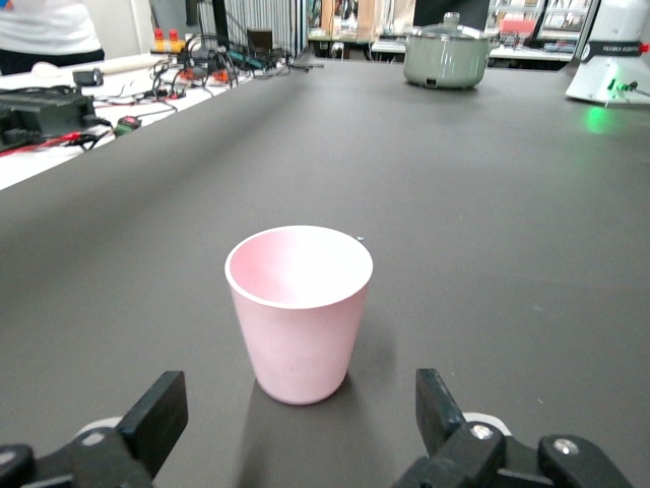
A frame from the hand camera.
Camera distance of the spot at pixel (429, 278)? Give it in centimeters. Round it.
33cm
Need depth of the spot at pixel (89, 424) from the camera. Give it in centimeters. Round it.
21cm
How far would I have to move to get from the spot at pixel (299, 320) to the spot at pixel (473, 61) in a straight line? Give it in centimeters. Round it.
120cm
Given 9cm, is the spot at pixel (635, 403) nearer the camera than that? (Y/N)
N
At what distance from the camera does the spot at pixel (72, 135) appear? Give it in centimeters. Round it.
60cm
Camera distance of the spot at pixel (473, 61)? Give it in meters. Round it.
1.13m
